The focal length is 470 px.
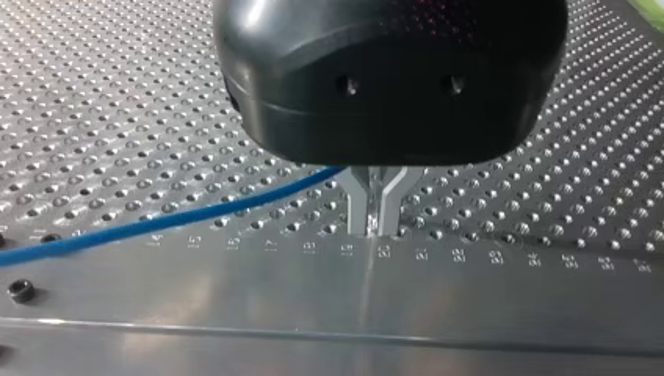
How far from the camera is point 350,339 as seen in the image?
0.210 meters

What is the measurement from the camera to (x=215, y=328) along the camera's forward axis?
8.26 inches

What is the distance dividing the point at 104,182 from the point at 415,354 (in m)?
0.204

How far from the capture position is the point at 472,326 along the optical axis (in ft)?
0.720

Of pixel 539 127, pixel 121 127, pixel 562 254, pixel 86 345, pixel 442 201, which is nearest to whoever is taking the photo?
pixel 86 345

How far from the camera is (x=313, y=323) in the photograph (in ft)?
0.705

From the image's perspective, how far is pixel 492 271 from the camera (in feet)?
0.808

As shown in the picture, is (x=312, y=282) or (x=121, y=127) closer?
(x=312, y=282)

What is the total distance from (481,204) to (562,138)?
11.4cm

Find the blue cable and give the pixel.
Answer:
(180, 221)

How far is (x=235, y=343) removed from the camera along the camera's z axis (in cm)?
20.4

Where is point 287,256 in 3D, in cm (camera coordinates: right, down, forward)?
(-2.6, 2.8, 24.6)

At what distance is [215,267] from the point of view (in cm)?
23.7

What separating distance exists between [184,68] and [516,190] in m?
0.281

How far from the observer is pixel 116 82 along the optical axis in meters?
0.375

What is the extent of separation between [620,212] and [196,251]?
0.250 meters

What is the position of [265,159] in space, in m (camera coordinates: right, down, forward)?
(-0.047, -0.029, 0.309)

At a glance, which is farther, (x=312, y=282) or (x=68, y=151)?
(x=68, y=151)
